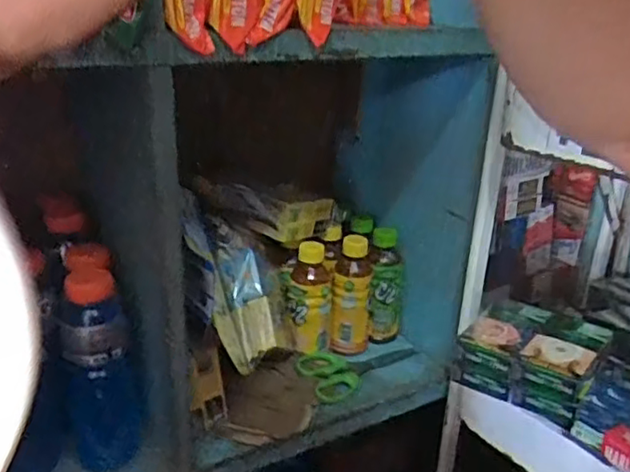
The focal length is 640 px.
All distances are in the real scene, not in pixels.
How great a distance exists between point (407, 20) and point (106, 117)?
345mm

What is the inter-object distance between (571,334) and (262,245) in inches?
14.46

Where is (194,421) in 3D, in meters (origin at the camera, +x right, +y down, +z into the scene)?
(-0.122, 0.187, 0.647)

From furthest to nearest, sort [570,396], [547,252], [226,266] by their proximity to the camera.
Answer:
[547,252] > [226,266] > [570,396]

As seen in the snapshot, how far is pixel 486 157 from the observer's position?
0.649 metres

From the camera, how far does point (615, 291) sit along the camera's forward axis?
75.8 cm

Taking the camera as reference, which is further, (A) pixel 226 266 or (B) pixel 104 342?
(A) pixel 226 266

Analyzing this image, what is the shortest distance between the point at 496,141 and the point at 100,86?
36.1 centimetres

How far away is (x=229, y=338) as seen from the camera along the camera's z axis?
0.632 metres

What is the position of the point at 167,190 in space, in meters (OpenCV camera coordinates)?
(-0.121, -0.038, 0.527)

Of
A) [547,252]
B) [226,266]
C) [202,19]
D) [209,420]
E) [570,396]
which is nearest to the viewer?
[202,19]

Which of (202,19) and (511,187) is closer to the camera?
(202,19)

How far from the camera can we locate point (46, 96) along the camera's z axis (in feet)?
1.808

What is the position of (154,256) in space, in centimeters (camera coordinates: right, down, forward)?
(-14.3, 1.8, 57.3)

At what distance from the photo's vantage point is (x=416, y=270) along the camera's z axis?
821mm

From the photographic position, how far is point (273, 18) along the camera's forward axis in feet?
1.699

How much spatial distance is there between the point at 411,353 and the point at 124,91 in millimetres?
518

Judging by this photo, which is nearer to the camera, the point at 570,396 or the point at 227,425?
the point at 570,396

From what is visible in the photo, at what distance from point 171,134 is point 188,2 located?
10.1cm

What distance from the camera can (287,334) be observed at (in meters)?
0.784

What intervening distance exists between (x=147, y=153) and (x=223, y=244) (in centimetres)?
21.8

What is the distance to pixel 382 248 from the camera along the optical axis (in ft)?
2.686

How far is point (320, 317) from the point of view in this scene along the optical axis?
774 mm
